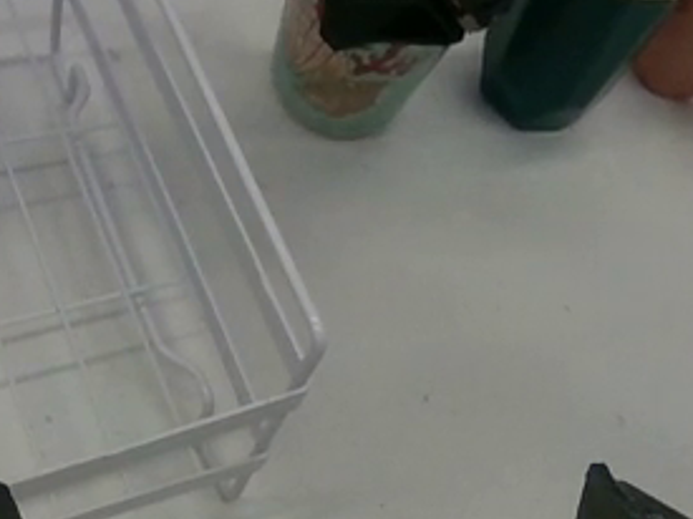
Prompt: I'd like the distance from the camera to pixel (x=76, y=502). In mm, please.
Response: Around 383 millimetres

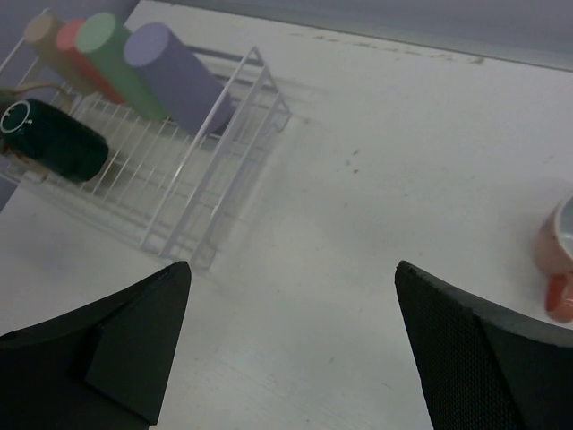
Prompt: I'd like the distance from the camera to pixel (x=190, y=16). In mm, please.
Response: Around 643 millimetres

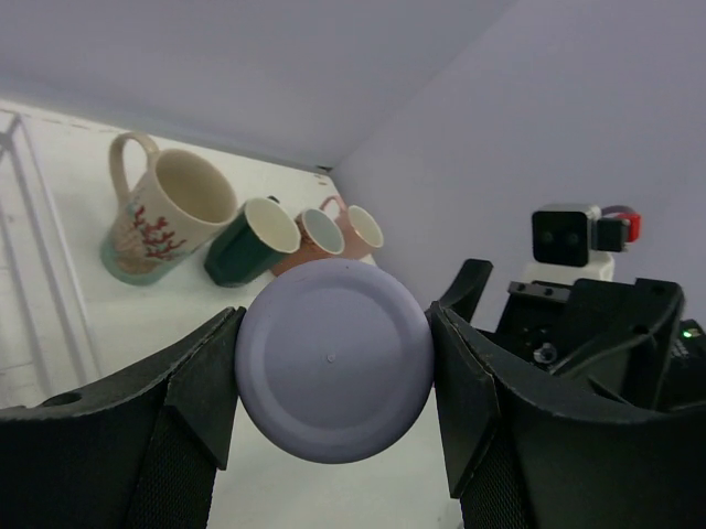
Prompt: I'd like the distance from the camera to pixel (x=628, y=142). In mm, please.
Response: Around 712 millimetres

